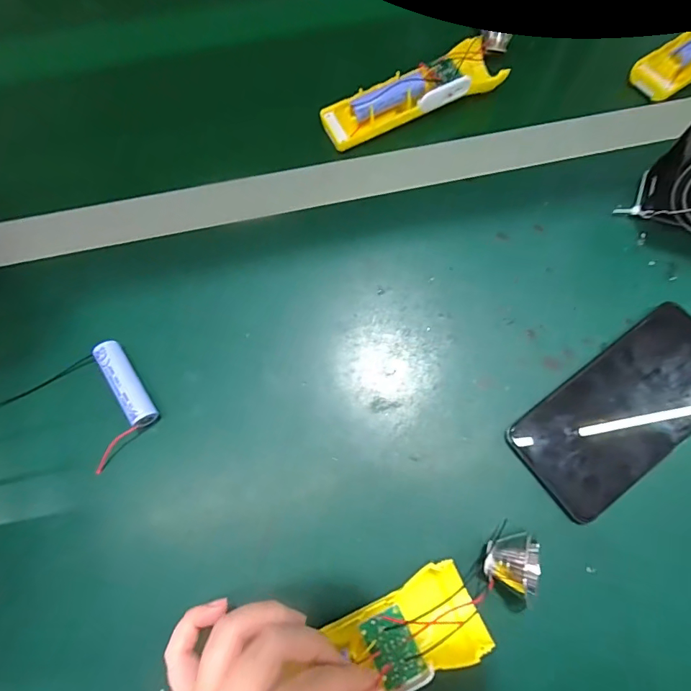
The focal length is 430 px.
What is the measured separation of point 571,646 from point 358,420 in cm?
18.6

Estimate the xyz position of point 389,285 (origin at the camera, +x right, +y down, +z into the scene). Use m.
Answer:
(0.034, -0.047, 0.334)

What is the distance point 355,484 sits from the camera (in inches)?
11.72

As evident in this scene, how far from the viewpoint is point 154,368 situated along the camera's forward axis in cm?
31.8

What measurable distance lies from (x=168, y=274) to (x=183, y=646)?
0.253 meters

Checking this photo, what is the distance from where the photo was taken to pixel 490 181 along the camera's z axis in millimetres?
359

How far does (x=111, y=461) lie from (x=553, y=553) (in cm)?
30.1

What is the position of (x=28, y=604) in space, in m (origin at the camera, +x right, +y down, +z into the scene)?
(-0.208, 0.169, 0.282)

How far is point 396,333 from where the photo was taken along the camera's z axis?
1.056 ft

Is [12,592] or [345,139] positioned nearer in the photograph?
[12,592]

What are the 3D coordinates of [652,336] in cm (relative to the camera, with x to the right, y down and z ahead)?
(21.8, -0.6, 30.5)

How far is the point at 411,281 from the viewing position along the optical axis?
1.100 feet

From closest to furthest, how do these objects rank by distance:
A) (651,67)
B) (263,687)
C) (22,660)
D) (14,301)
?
1. (263,687)
2. (22,660)
3. (14,301)
4. (651,67)

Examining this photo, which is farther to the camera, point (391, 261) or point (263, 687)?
point (391, 261)

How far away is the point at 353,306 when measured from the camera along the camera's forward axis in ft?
1.082

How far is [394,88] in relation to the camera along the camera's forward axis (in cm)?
36.5

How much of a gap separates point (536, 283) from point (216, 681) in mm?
319

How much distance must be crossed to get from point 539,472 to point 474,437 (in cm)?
4.5

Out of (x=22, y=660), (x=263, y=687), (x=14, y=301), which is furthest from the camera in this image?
(x=14, y=301)

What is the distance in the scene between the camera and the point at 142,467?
30.4cm

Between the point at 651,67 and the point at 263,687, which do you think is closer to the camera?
the point at 263,687

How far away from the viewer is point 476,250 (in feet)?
1.116

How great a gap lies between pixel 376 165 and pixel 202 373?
0.227m
